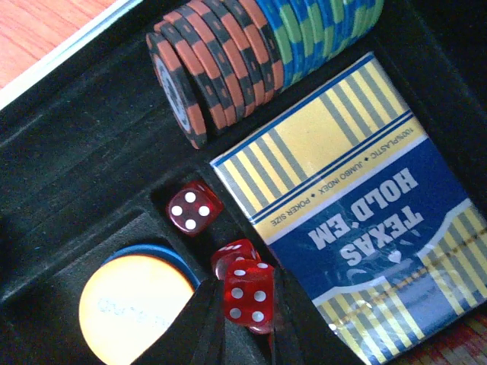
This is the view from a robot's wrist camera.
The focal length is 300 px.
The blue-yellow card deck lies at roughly 3.9 inches from the camera.
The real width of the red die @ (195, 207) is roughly 0.7 inches.
